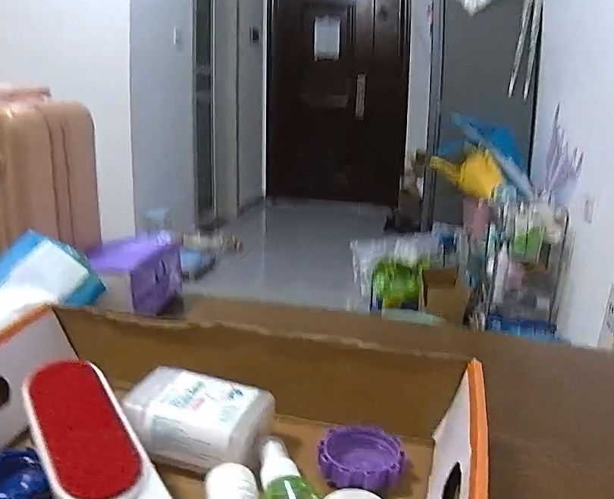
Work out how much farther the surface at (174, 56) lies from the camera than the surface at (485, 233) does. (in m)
Around 0.8 metres
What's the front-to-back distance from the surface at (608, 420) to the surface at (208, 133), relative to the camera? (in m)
Around 3.5 metres
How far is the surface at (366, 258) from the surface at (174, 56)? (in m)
Around 1.6 metres
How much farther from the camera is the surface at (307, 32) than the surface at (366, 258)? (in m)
Around 1.8 metres
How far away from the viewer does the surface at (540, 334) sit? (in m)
Around 1.8 metres
